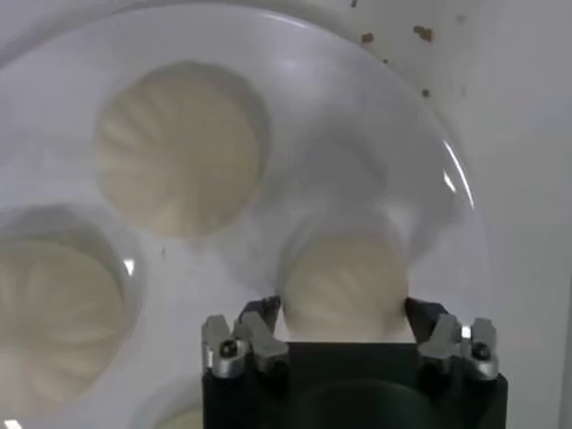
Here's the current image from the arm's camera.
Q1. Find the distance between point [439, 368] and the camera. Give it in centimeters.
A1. I'd say 14.2 centimeters.

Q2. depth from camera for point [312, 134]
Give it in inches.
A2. It's about 9.0 inches away.

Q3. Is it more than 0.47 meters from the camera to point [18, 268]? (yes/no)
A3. No

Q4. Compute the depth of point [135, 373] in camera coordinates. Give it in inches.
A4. Depth: 8.9 inches.

